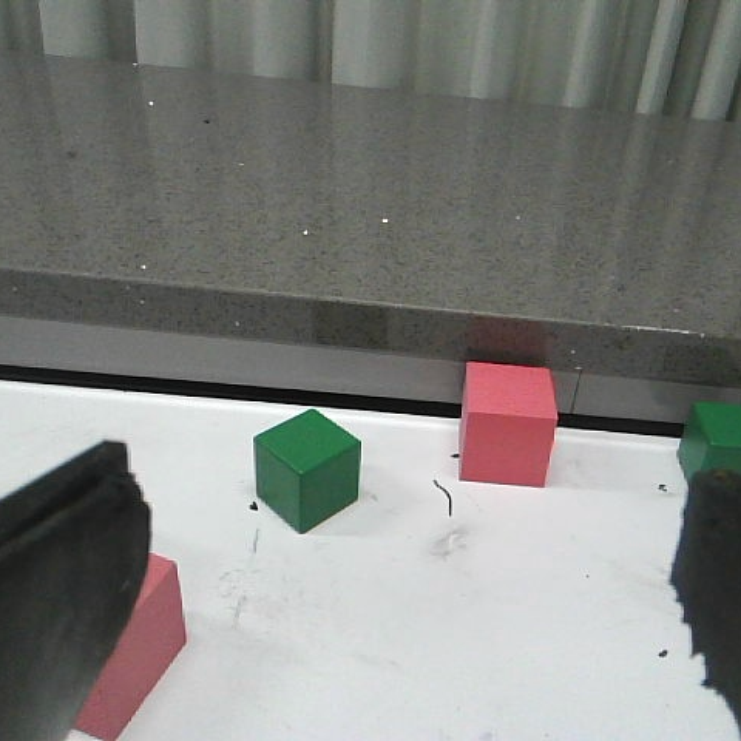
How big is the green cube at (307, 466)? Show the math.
Physical size ≈ 7.1 cm
Edge pixels: (260, 496), (353, 438)
Size in pixels = √((353 - 260)² + (496 - 438)²) = 110 px
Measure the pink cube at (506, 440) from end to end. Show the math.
Physical size ≈ 8.0 cm
Edge pixels: (503, 482), (513, 366)
Size in pixels = √((513 - 503)² + (482 - 366)²) = 116 px
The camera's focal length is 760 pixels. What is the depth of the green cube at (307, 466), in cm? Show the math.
Distance from the camera = focal length × physical size / size in pixels = 760 × 7.1 / 110 = 49.1 cm
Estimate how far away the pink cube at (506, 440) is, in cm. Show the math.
Distance from the camera = focal length × physical size / size in pixels = 760 × 8.0 / 116 = 52.4 cm
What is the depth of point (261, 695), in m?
0.375
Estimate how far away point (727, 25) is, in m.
1.031
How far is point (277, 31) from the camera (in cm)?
104.0
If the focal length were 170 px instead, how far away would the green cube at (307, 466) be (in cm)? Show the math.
Distance from the camera = focal length × physical size / size in pixels = 170 × 7.1 / 110 = 11.0 cm
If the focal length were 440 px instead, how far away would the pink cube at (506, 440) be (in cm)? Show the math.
Distance from the camera = focal length × physical size / size in pixels = 440 × 8.0 / 116 = 30.3 cm
